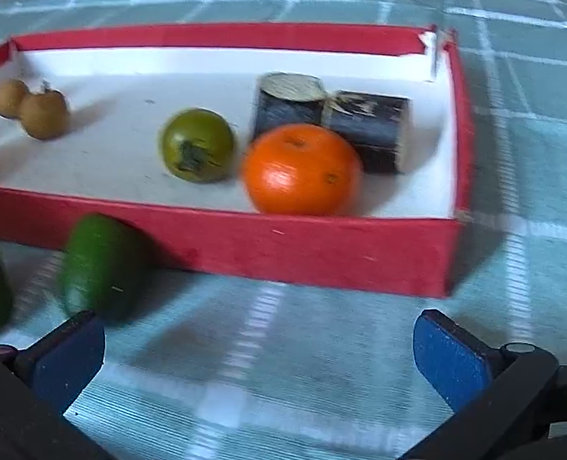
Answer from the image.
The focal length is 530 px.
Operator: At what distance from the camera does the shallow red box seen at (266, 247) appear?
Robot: roughly 18.0 cm
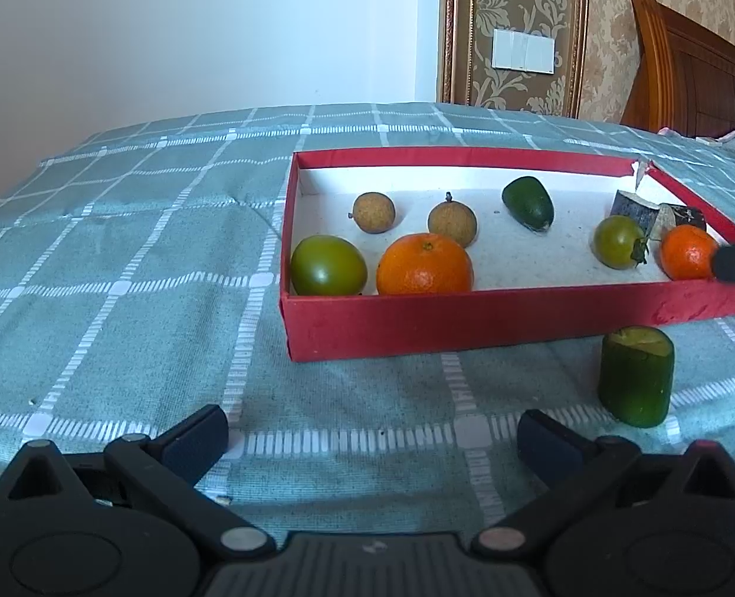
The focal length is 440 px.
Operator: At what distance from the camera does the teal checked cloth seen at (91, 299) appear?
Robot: roughly 22.0 cm
